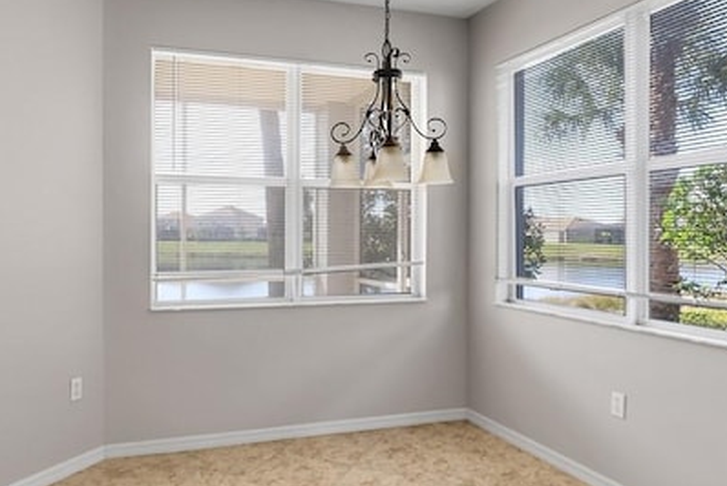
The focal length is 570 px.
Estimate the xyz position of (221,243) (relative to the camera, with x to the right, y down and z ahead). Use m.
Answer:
(-0.88, 0.01, 3.44)

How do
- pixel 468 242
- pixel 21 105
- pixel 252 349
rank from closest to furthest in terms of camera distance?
pixel 21 105, pixel 252 349, pixel 468 242

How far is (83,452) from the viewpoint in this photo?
2.96 metres

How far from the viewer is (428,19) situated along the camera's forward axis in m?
3.97

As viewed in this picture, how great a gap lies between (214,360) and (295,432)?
0.70 metres

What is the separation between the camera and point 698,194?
2.67 meters

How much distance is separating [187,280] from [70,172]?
0.91 meters

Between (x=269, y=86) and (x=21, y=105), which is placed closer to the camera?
(x=21, y=105)

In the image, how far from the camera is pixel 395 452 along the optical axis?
342cm

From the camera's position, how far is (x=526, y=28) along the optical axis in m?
3.56

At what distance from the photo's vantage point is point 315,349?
3.64m

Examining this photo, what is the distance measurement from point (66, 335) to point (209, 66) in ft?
5.87

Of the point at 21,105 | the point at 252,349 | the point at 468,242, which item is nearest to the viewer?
the point at 21,105

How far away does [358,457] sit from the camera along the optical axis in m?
3.31

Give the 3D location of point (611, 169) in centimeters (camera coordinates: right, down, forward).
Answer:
(123, -37, 310)

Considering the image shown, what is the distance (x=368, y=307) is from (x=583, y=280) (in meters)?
1.28

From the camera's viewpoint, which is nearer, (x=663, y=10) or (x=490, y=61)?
(x=663, y=10)

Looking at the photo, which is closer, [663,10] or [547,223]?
[663,10]

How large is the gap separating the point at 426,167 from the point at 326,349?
5.52ft

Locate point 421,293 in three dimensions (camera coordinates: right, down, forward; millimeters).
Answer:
(374, 346, 4009)

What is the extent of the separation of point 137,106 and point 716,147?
2846mm

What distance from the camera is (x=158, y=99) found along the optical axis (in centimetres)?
329

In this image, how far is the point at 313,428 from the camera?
3.63 m
